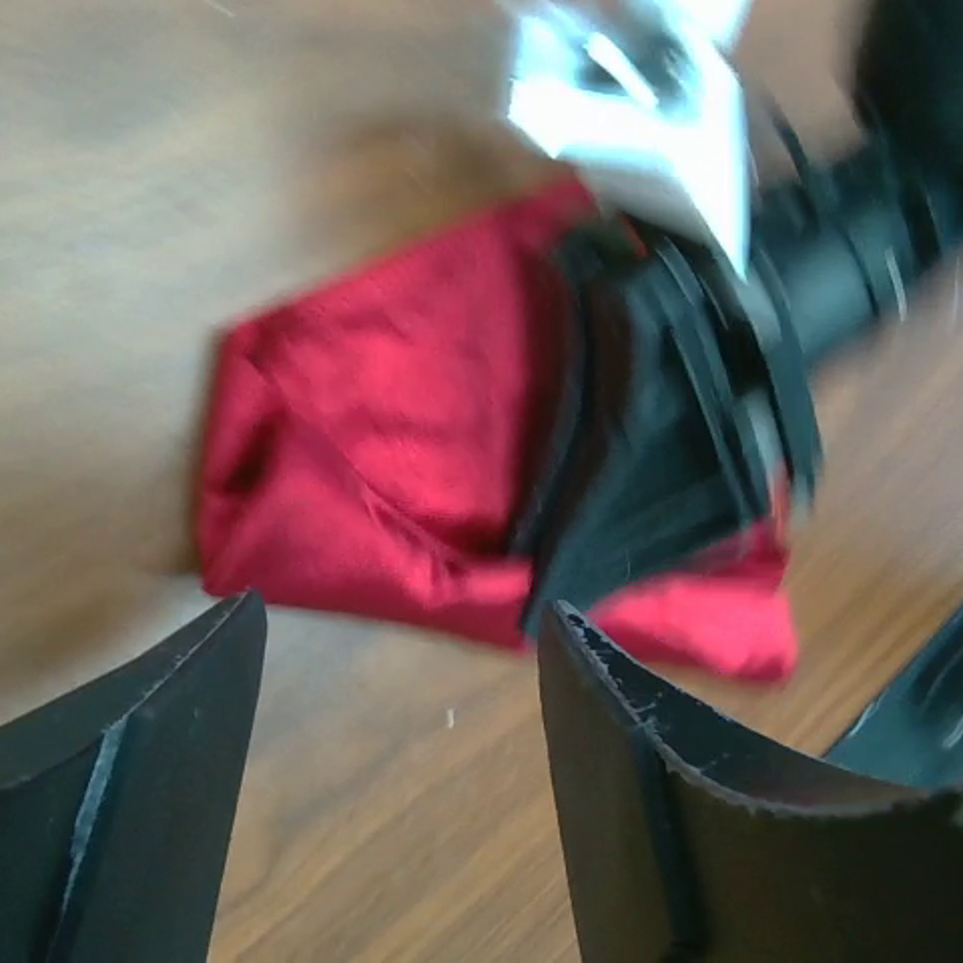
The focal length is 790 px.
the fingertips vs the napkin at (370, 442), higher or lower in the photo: lower
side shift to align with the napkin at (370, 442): left by 13 mm
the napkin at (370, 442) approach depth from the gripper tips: 90 mm
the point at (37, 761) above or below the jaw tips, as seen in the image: below
